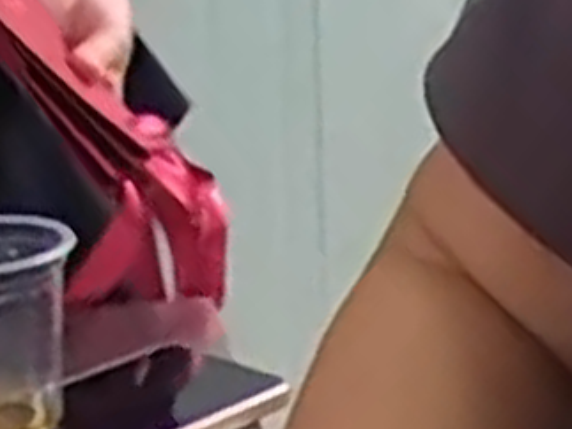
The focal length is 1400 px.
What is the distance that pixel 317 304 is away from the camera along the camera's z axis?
2056mm

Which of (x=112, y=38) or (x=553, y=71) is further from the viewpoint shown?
(x=112, y=38)

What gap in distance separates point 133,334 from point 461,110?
0.440 m

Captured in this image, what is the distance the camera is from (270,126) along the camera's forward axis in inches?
76.21

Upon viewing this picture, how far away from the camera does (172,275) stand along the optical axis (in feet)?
2.408

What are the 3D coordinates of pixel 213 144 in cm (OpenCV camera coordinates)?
(-9.5, -9.1, 184.3)

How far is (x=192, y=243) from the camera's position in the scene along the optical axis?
2.420ft

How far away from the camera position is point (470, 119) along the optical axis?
30.7cm

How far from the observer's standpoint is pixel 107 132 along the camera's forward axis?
0.734 metres

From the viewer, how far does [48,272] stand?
1.725 ft

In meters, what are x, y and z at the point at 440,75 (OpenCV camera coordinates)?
(0.033, -0.030, 0.313)

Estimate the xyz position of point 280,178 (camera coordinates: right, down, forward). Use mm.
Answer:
(-8, -50, 1968)

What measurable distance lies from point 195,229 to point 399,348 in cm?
43.6

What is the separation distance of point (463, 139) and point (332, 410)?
0.065 meters

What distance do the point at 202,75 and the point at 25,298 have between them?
4.237 feet

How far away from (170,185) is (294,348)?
4.362 ft

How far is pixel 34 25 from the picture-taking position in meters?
0.815

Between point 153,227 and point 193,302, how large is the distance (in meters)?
0.051

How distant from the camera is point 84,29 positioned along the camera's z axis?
0.792 m
